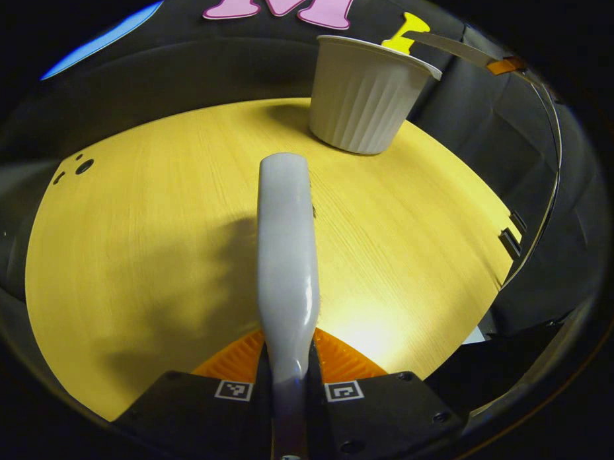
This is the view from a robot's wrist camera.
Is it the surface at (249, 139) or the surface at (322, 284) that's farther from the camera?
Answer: The surface at (249, 139)
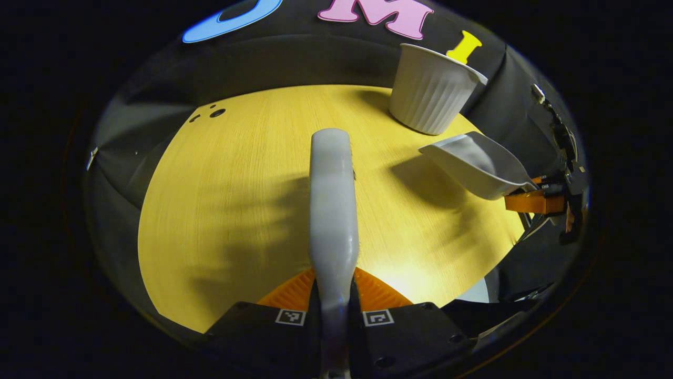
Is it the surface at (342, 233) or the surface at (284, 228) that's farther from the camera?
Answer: The surface at (284, 228)
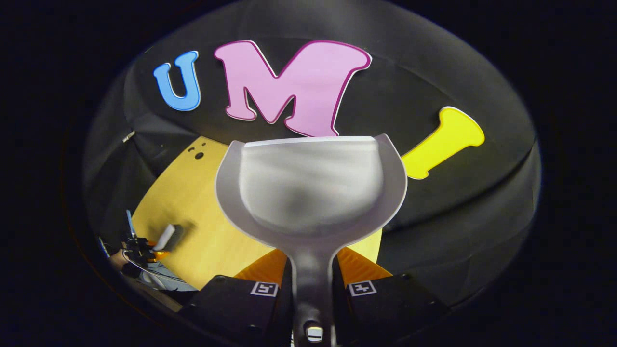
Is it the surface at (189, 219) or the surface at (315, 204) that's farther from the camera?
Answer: The surface at (189, 219)
